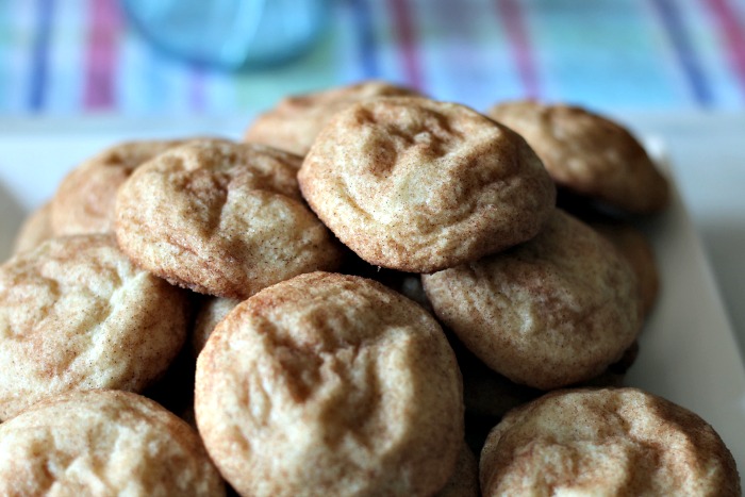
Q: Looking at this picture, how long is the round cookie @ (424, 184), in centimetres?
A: 6.8 centimetres
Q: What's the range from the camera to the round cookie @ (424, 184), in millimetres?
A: 352 millimetres
